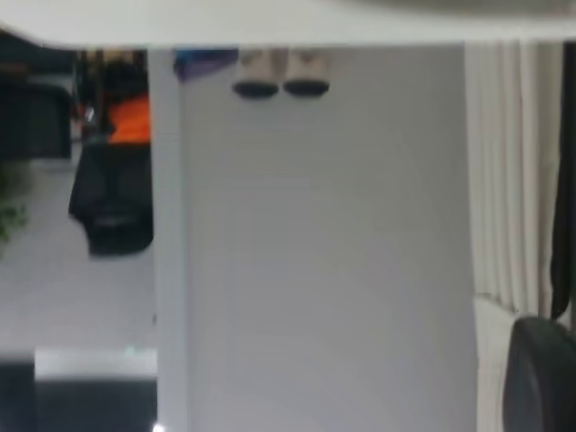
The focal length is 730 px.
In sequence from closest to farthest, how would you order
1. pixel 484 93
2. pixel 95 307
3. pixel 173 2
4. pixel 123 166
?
pixel 173 2
pixel 484 93
pixel 123 166
pixel 95 307

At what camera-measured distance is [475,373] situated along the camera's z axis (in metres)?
1.358

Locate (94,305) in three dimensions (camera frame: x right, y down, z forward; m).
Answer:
(-0.945, 0.438, 3.637)

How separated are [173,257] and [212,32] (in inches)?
38.49

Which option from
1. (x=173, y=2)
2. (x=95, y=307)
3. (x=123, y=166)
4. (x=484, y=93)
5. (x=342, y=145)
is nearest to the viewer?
(x=173, y=2)

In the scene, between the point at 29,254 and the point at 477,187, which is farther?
the point at 29,254

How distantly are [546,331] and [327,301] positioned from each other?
1.299 meters

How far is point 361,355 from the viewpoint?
1.401 metres

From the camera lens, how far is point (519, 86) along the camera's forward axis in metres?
1.119

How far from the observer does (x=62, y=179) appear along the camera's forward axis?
3.615m

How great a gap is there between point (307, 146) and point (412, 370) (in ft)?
1.547

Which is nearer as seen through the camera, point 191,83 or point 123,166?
point 191,83

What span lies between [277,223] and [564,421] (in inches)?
52.26

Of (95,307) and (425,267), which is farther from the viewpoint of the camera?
(95,307)

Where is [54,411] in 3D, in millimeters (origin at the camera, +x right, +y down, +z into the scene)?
(-1164, 976, 3736)

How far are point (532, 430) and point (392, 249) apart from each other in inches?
50.10

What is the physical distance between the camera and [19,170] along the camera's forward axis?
3667 mm

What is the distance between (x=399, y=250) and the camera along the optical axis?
1.376m

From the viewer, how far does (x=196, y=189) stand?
4.761 ft

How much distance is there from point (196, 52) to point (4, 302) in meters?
2.743

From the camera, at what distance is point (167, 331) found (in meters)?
1.478

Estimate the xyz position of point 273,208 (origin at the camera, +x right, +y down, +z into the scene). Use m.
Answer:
(-0.029, -0.014, 1.420)

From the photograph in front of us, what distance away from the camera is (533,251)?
3.876ft
